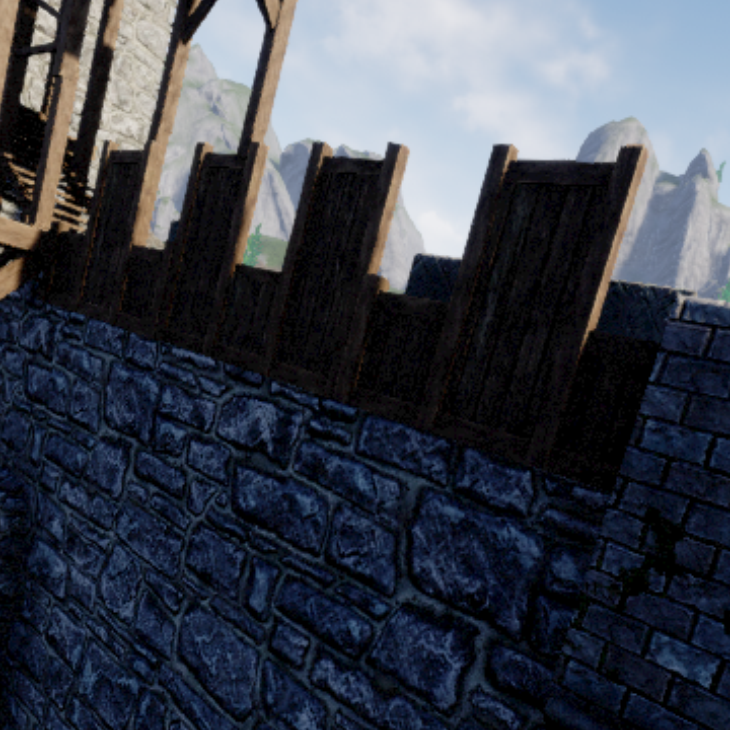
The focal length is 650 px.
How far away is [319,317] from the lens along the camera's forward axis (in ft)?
20.1

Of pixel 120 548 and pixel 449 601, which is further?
pixel 120 548

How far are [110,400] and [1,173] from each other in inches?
321

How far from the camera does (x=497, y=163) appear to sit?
5.10m

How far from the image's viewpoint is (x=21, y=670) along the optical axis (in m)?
8.88

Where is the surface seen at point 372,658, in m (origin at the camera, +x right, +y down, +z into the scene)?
(0.06, 2.45, 5.11)

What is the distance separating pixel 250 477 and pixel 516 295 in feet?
10.6

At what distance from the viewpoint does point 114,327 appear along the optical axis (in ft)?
28.0

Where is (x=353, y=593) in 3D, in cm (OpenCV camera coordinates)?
(-9, 197, 536)

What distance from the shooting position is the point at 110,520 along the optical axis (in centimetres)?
797

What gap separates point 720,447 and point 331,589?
137 inches

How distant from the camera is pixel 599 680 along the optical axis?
11.4 feet

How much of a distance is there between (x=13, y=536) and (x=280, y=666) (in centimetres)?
547

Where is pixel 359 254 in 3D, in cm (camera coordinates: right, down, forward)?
(-3, -92, 587)

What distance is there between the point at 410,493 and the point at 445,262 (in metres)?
5.62

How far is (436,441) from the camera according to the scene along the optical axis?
5.10 meters

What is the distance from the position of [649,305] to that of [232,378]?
5.06 m

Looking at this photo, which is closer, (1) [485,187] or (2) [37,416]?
(1) [485,187]

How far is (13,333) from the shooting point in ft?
34.2

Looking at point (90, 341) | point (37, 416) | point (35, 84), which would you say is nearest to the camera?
point (90, 341)

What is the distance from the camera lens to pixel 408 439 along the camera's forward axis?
5286mm

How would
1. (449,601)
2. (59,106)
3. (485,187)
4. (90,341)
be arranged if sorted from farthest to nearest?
1. (59,106)
2. (90,341)
3. (485,187)
4. (449,601)

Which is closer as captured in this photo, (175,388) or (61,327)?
(175,388)
